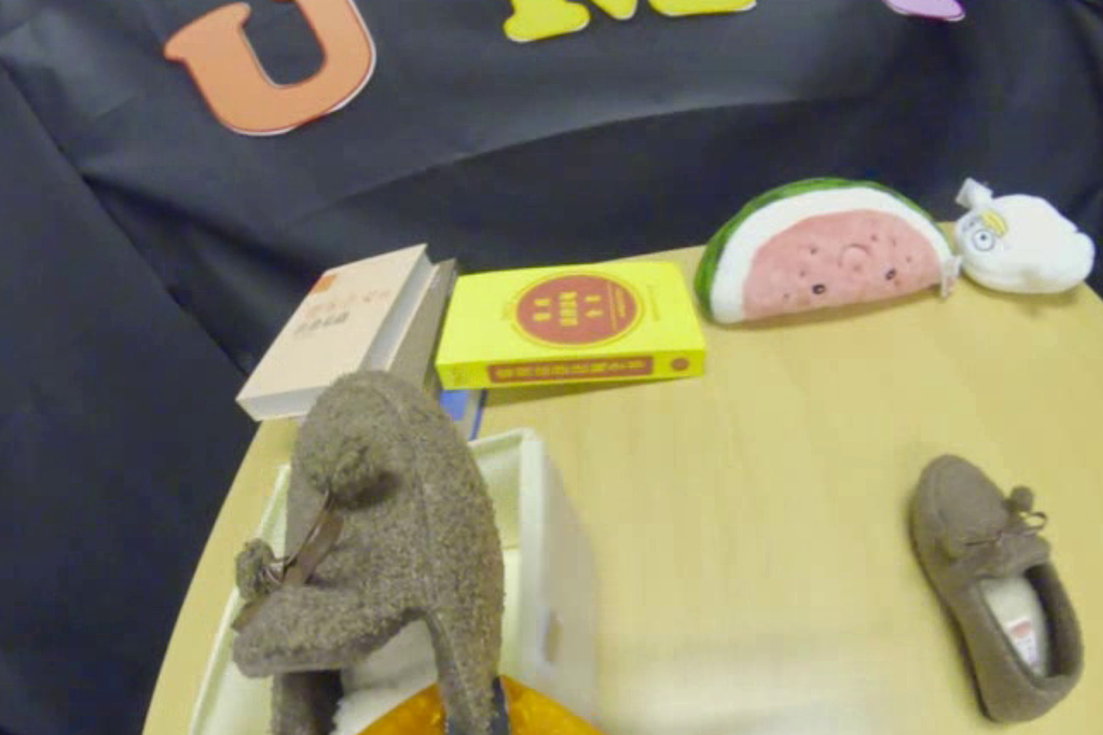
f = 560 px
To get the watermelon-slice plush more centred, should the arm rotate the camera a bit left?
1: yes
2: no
2: no

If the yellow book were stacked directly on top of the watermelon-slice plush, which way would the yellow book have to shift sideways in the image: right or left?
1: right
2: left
1: right

